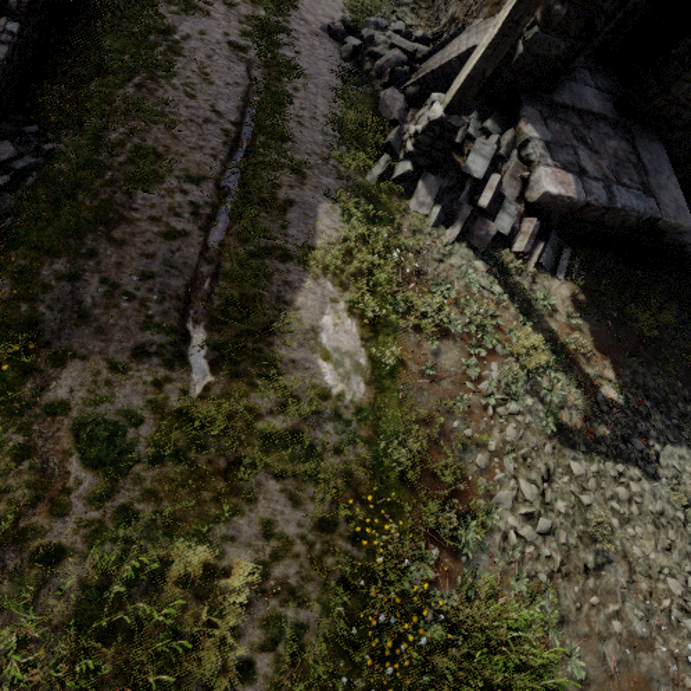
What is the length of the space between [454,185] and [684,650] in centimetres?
691

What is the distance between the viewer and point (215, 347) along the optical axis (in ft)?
16.4

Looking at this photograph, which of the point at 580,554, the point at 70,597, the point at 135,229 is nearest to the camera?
the point at 70,597

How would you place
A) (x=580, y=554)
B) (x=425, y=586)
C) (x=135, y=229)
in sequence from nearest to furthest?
(x=425, y=586) → (x=135, y=229) → (x=580, y=554)

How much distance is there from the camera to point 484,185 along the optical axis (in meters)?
7.47

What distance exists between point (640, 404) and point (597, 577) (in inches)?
114

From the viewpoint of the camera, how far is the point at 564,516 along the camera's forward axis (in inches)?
230

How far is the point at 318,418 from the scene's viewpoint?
5075 millimetres

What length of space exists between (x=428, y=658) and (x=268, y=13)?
10081 mm

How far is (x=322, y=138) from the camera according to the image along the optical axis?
6967 mm

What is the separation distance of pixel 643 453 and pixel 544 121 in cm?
574

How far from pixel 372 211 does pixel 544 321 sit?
10.8ft

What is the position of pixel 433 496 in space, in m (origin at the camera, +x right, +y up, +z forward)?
(1.01, -1.72, 5.32)

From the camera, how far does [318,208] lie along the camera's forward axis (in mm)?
6333

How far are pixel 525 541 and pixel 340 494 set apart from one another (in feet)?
7.84

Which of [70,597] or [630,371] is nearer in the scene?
[70,597]

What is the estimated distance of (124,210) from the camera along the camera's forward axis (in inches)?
206

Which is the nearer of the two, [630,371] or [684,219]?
[630,371]

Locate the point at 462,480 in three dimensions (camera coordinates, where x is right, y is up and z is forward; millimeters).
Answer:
(1403, -1604, 5538)

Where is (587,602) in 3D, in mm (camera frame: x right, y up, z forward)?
(2787, -2944, 5465)

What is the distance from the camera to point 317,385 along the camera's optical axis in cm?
523

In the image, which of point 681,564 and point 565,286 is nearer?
point 681,564

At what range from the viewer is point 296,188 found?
636cm
